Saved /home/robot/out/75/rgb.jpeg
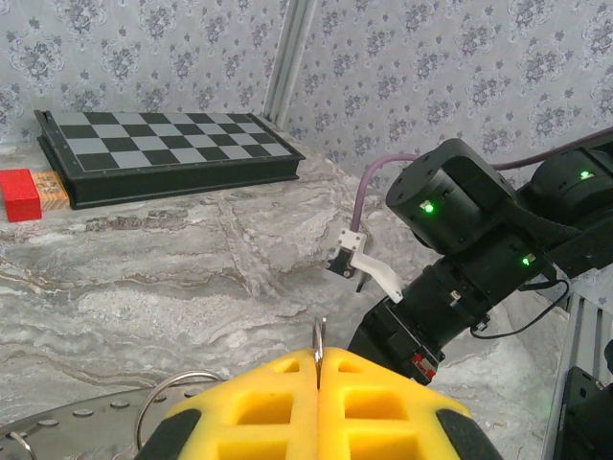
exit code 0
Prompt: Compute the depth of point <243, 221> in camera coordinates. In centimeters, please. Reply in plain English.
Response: 52.1 cm or so.

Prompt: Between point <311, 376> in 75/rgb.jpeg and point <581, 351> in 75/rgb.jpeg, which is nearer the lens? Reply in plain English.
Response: That's point <311, 376> in 75/rgb.jpeg.

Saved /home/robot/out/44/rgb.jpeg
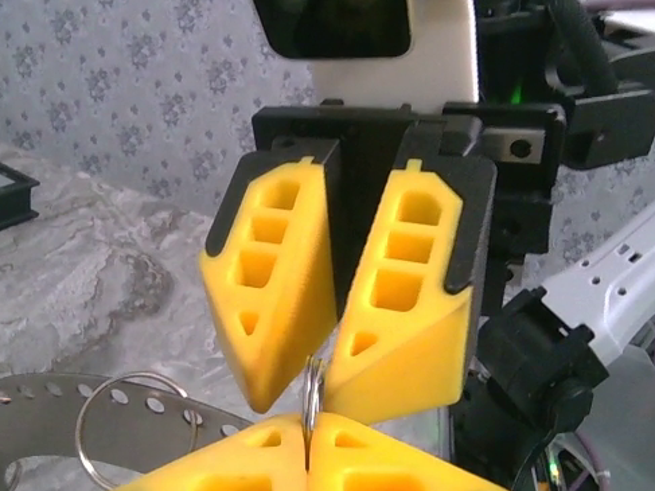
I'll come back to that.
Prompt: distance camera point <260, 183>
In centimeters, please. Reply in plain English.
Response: Somewhere near 14.3 cm.

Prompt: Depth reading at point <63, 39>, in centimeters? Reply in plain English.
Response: It's roughly 71.4 cm from the lens.

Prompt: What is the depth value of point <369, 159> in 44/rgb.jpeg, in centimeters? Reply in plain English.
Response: Point <369, 159> in 44/rgb.jpeg sits about 16.2 cm away.

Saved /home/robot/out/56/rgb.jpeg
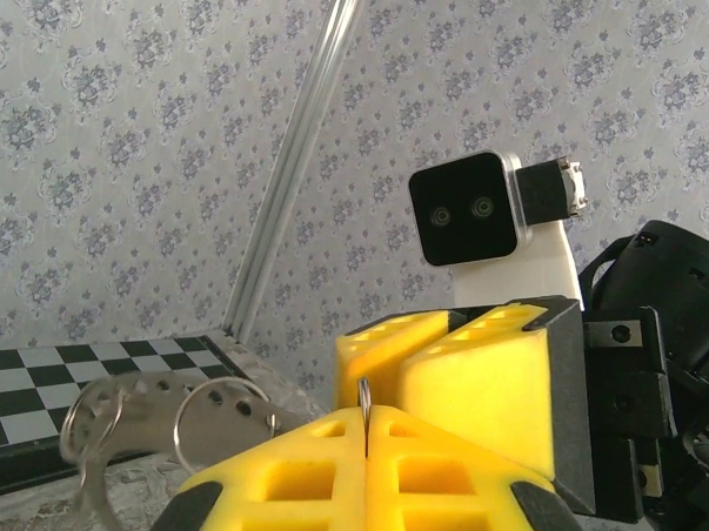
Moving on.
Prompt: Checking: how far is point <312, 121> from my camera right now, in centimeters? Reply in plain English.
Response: I'd estimate 84.0 cm.

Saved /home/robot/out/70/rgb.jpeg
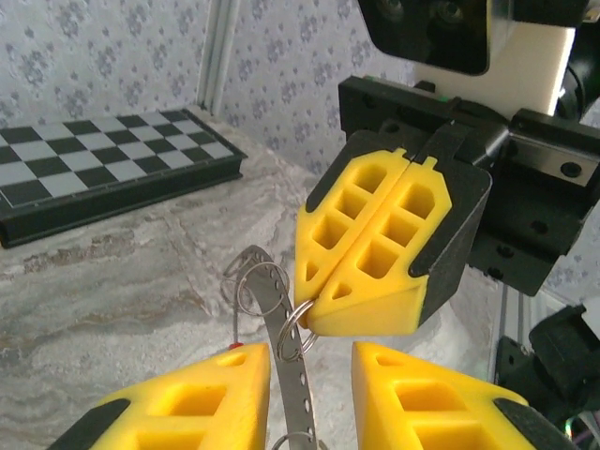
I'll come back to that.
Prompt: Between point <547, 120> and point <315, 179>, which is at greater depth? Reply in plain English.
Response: Point <315, 179> is further away.

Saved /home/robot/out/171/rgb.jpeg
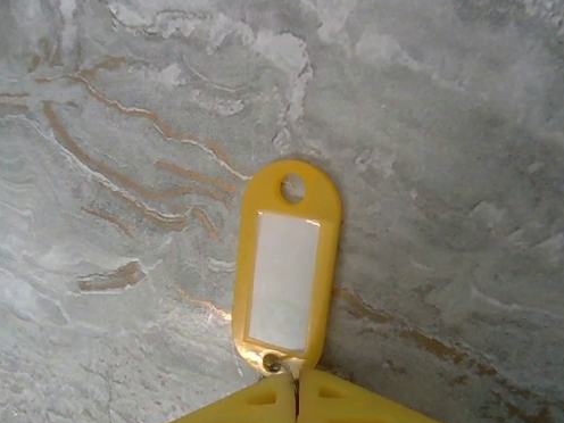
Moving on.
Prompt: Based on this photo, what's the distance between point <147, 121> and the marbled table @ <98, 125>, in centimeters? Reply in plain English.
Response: They're about 1.6 cm apart.

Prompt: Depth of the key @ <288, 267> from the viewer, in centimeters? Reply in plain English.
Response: Close to 9.6 cm.

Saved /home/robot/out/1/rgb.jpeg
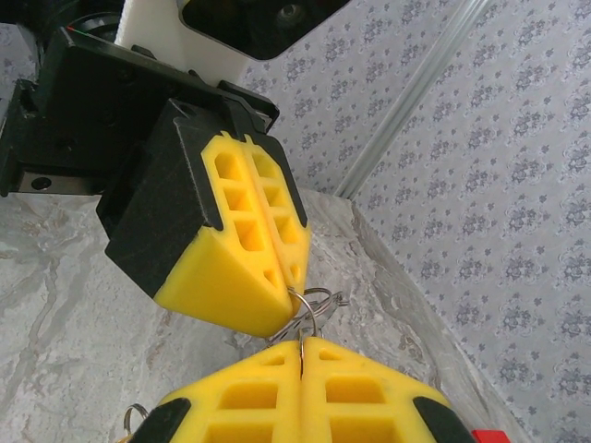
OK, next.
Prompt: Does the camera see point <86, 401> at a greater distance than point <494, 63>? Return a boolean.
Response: false

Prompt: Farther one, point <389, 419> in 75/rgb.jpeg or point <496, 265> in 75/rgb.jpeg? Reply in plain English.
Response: Point <496, 265> in 75/rgb.jpeg, by depth.

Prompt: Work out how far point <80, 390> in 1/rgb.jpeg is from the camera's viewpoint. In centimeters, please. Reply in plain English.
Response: It's 30.2 cm away.

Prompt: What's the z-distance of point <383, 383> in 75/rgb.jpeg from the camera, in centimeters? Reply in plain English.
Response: About 7.2 cm from the camera.

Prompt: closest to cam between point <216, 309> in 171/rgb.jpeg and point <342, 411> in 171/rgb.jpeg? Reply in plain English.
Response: Point <342, 411> in 171/rgb.jpeg.

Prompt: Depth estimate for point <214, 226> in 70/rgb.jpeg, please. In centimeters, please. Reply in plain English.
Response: About 53.2 cm from the camera.

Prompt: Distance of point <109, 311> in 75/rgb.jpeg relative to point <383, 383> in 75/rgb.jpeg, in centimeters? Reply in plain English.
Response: About 34.6 cm apart.

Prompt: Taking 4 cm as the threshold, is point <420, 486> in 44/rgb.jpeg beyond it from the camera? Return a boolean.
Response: true

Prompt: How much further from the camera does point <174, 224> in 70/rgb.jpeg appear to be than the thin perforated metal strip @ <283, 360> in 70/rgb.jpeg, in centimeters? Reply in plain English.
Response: Estimated 38.6 cm.

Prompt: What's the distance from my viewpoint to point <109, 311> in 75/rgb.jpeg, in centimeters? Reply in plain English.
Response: That's 34.9 cm.

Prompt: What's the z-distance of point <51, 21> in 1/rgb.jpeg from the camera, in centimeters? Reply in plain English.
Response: Its depth is about 15.3 cm.

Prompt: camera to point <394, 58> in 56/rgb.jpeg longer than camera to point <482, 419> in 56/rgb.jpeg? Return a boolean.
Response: true

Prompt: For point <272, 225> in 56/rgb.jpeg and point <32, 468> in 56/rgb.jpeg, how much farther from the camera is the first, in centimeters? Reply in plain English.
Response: Approximately 45.4 cm.

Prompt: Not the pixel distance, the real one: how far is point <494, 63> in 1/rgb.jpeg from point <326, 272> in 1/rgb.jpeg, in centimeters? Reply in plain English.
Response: 53.8 cm or so.

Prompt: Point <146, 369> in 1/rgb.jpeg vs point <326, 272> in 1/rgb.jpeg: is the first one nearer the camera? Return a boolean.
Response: true

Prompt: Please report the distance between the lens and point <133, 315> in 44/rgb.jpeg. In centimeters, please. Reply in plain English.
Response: About 48.8 cm from the camera.

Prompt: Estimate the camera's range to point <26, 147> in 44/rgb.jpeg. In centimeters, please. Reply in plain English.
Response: Roughly 79.6 cm from the viewpoint.

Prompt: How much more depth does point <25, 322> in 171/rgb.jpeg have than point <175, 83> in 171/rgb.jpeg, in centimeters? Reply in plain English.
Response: About 3.4 cm.

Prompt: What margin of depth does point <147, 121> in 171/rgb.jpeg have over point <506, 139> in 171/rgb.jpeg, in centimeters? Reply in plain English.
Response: Point <147, 121> in 171/rgb.jpeg is farther by 3.1 cm.

